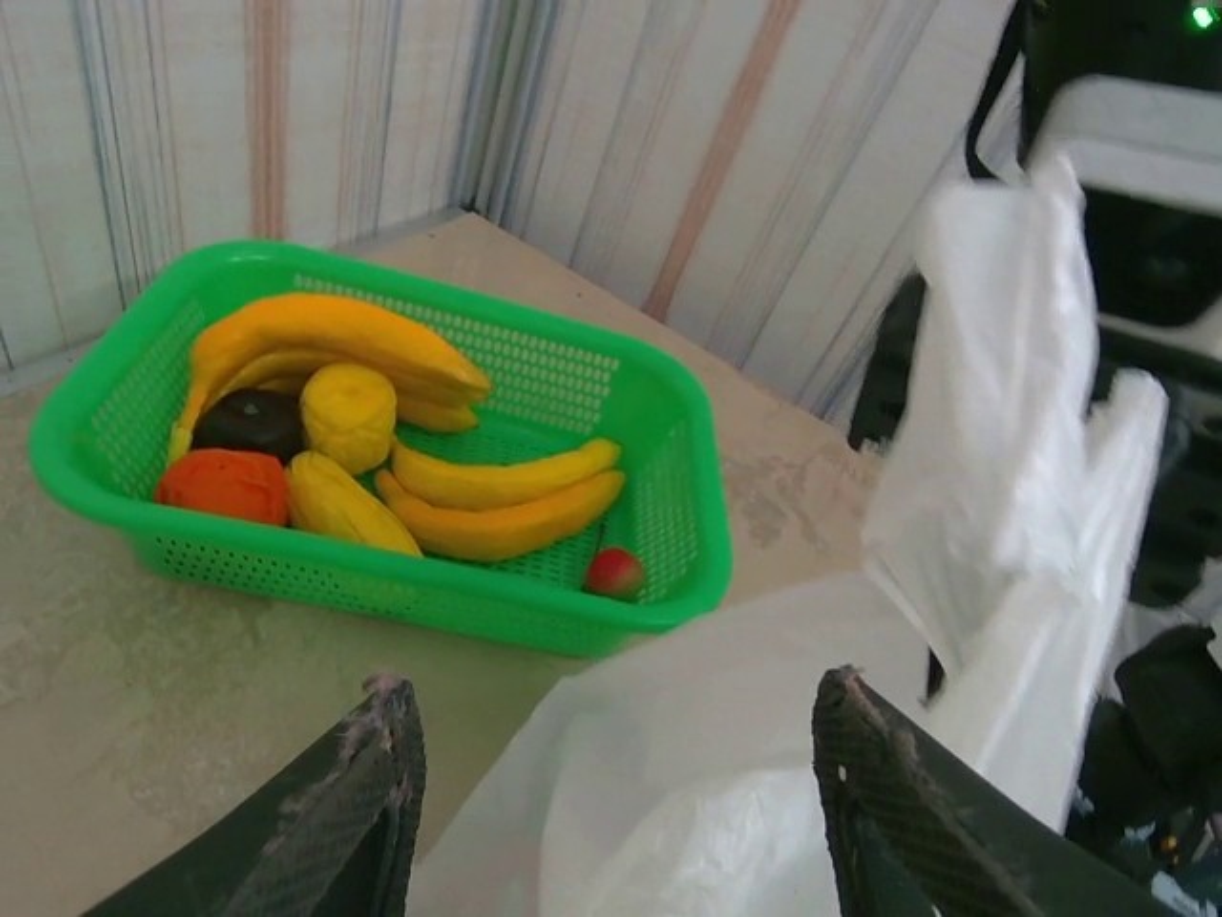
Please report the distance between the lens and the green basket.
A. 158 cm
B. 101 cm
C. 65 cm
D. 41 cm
D.
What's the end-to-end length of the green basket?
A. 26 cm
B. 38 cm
B.
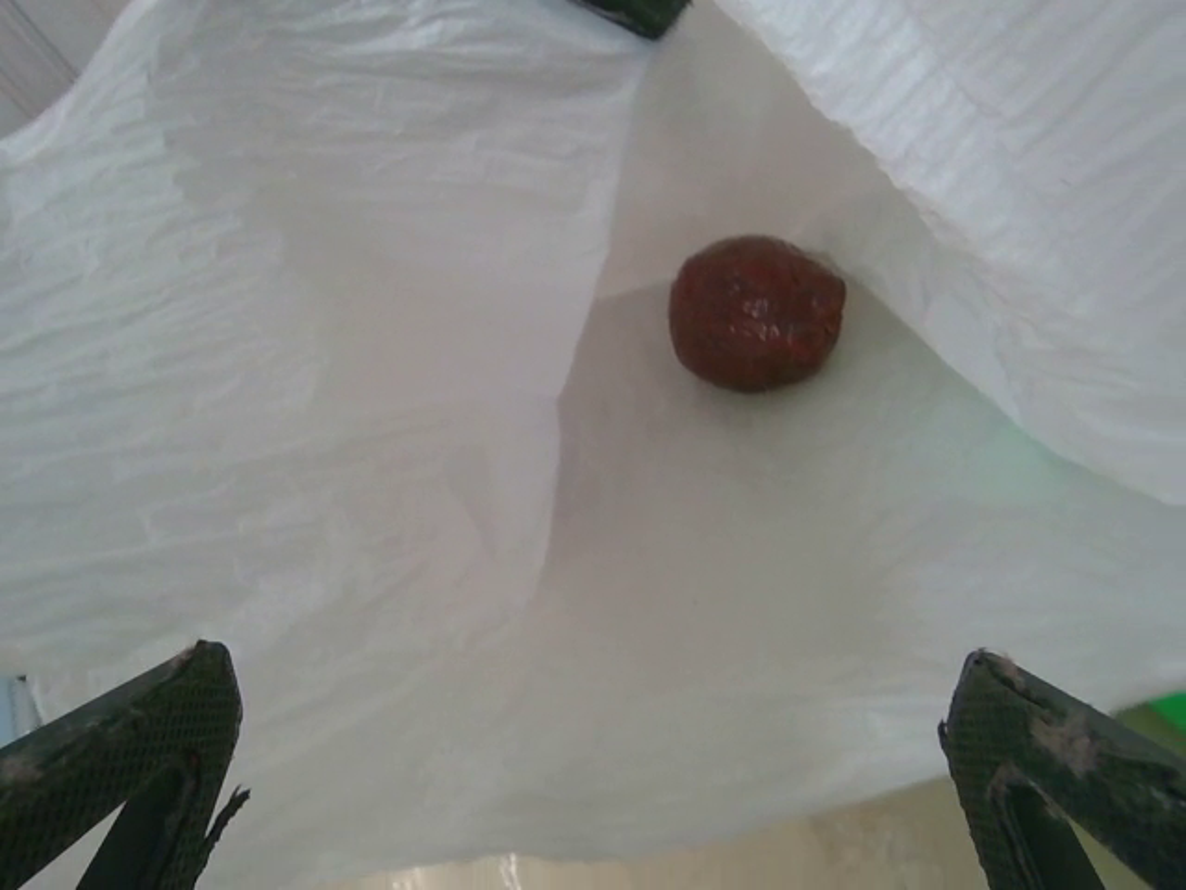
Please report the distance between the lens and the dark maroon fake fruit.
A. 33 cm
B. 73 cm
A.
